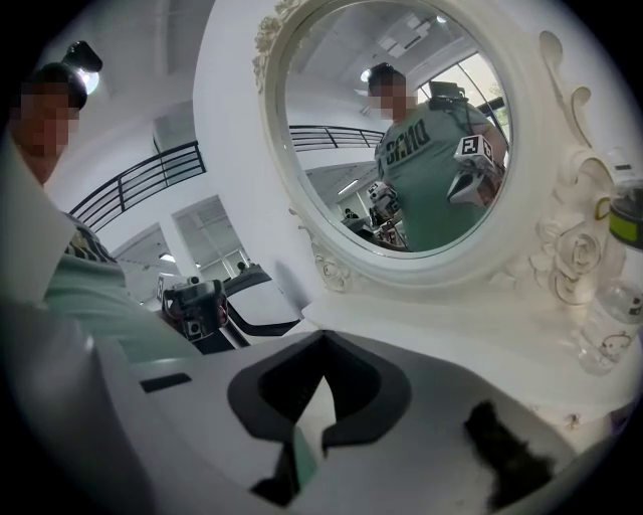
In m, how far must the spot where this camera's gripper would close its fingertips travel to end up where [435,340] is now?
0.24

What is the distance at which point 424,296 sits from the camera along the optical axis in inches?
10.03

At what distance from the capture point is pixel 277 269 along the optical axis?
3.629ft

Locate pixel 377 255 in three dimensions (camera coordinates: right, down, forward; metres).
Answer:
(0.120, -0.001, 0.329)

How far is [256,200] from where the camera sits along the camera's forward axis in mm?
740

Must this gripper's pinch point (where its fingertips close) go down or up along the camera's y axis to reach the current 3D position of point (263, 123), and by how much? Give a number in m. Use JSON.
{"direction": "up", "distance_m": 0.450}

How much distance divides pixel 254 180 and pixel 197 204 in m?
2.07

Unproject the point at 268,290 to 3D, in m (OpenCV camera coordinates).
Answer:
(-0.290, 0.180, 0.769)

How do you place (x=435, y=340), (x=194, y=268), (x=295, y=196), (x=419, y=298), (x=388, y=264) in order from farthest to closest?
(x=194, y=268) → (x=295, y=196) → (x=388, y=264) → (x=419, y=298) → (x=435, y=340)

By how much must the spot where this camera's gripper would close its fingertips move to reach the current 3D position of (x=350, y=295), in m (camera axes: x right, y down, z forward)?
(0.087, 0.063, 0.337)

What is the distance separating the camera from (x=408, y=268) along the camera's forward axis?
0.27m

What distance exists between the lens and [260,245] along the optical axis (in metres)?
1.17

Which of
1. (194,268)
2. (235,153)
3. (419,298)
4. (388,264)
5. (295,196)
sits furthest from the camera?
(194,268)

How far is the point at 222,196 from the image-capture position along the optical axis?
172.3 cm

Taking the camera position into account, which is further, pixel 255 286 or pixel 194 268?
pixel 194 268

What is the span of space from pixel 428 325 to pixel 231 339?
30.08 inches

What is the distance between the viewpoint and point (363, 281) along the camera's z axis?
1.241 ft

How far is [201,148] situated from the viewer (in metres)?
1.76

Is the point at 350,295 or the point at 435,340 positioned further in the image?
the point at 350,295

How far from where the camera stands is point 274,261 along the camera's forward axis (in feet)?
3.47

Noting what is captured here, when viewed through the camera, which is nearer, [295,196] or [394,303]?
[394,303]

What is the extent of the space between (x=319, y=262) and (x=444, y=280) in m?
0.34

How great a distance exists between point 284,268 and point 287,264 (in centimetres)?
10.2

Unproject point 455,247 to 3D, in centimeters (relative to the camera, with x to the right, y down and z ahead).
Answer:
(20.3, -1.3, 19.0)

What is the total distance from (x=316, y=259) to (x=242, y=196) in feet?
2.62

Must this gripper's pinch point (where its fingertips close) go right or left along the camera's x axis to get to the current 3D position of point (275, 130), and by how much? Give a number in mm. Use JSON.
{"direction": "left", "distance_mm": 129}

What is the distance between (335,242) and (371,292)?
0.16 meters
